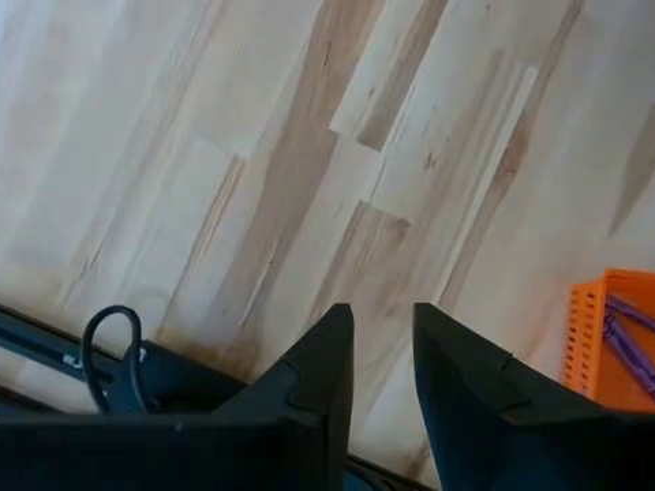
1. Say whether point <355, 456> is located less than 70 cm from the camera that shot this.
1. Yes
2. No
1
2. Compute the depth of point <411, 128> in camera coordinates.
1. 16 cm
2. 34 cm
2
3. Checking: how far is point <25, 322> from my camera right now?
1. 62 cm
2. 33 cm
2
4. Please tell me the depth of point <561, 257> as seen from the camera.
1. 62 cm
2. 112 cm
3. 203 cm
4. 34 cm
4
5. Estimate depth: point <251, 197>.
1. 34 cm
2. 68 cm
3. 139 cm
1
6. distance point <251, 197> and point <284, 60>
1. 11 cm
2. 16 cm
1
